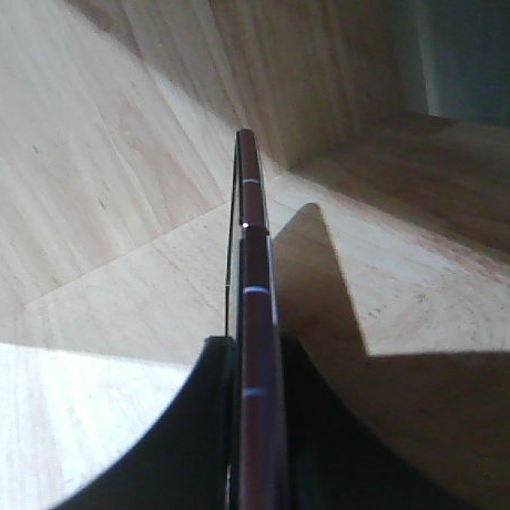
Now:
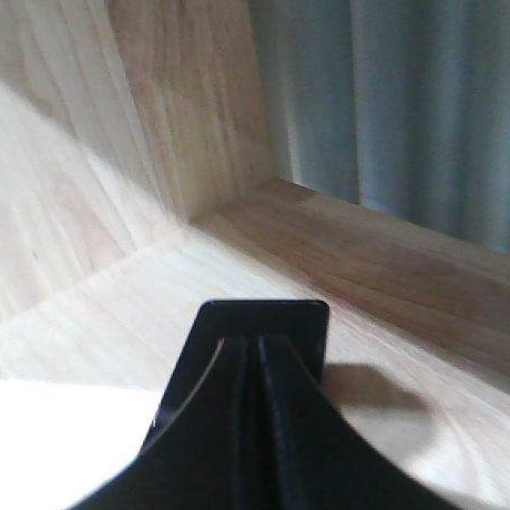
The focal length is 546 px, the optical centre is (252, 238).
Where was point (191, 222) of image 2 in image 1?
[291, 167]
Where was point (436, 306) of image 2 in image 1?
out of view
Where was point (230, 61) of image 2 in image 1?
out of view
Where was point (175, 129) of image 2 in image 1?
[267, 46]
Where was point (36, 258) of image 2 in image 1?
[103, 208]
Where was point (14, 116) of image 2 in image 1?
[63, 30]
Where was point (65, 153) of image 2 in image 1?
[129, 77]
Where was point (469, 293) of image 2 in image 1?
out of view
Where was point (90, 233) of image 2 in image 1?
[166, 178]
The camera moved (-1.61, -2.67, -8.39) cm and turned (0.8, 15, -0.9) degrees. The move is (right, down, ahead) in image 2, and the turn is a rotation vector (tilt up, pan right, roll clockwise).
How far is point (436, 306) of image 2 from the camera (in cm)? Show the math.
Same point in image 1: out of view, so can't triangulate
Depth by eye: about 29.7 cm
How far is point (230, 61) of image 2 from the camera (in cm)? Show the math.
Same point in image 1: out of view, so can't triangulate
Depth by eye: about 39.8 cm
